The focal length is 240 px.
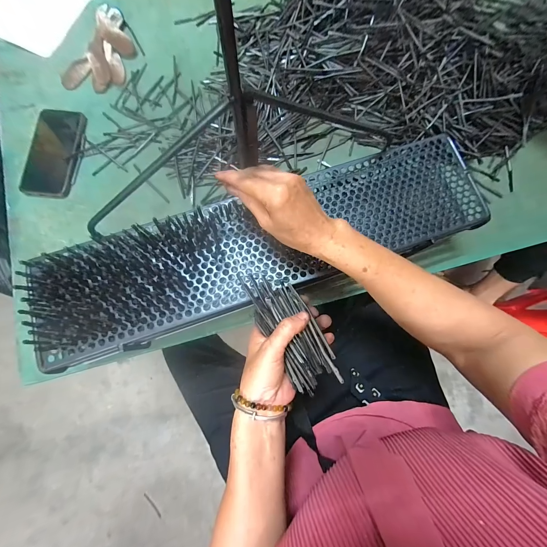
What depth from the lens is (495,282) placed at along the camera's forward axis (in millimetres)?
776

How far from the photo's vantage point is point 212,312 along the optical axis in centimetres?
30.5

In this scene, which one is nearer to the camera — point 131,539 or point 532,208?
point 532,208

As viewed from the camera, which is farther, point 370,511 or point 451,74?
point 451,74

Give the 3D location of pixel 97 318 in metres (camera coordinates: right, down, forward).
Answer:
(-0.210, 0.054, 0.293)

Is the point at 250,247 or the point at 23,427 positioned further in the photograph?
the point at 23,427

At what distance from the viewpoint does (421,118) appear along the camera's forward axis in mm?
435

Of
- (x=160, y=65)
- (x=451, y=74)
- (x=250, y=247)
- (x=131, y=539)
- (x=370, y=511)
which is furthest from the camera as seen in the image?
(x=131, y=539)

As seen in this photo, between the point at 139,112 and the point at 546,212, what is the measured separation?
2.509 feet

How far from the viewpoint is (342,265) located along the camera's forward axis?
267mm

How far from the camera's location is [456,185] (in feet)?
1.15

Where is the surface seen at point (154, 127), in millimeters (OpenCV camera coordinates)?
(-218, -267, 447)

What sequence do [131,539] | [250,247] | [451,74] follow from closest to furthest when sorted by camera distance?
[250,247]
[451,74]
[131,539]

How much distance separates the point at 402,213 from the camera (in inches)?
13.26

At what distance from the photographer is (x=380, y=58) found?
1.472 feet

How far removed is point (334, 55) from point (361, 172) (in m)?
0.27

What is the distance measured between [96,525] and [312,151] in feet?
4.57

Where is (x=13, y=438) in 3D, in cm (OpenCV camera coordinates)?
(-97.1, 61.6, 91.4)

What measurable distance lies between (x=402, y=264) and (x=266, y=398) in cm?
20.4

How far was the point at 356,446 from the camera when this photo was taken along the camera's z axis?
0.869ft

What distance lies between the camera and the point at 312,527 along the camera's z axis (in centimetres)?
22.3

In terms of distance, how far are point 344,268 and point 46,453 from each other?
1346mm

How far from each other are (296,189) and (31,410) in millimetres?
1296
